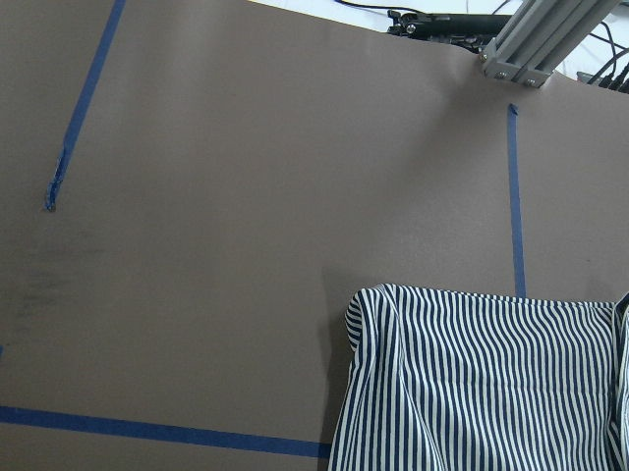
Check which of point (x=358, y=292) and point (x=582, y=34) is farther from the camera.
point (x=582, y=34)
Looking at this photo, is point (x=487, y=40) or point (x=66, y=238) farther from where the picture was taken?
point (x=487, y=40)
How far back from the lens is point (x=172, y=210) in millimetres?
about 369 millimetres
depth from camera for point (x=10, y=351)
Measure in millimetres.
about 313 millimetres
i need the depth for point (x=462, y=233)
Measure in millimetres.
about 412 millimetres
Can you estimate how far point (x=462, y=233) is from point (x=172, y=210) in millimetres?
about 252 millimetres
